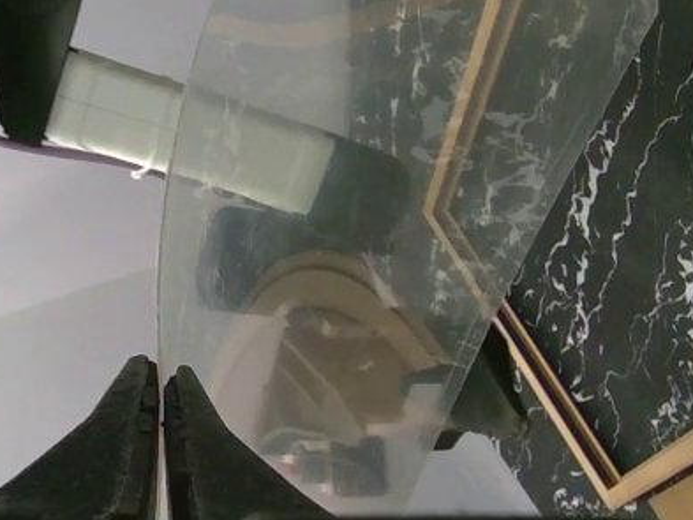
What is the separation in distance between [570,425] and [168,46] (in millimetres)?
591

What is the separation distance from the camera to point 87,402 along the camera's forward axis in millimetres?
977

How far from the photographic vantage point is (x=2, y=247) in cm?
95.7

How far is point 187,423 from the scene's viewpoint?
10.6 cm

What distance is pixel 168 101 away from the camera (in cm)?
46.5

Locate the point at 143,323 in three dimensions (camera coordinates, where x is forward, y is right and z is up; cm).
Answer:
(106.4, -29.0, -9.1)

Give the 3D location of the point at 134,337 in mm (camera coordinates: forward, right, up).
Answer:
(1048, -299, -110)

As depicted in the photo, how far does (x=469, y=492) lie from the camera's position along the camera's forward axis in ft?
3.017

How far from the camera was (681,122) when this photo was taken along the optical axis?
0.513 meters

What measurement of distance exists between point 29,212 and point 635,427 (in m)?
0.719

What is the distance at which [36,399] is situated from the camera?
969mm

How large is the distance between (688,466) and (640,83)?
0.264 metres

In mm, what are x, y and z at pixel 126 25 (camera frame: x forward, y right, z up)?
(843, -249, 268)

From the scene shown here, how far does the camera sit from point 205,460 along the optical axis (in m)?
0.091

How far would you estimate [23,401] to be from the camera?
3.162ft

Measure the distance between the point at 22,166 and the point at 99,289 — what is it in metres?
0.265
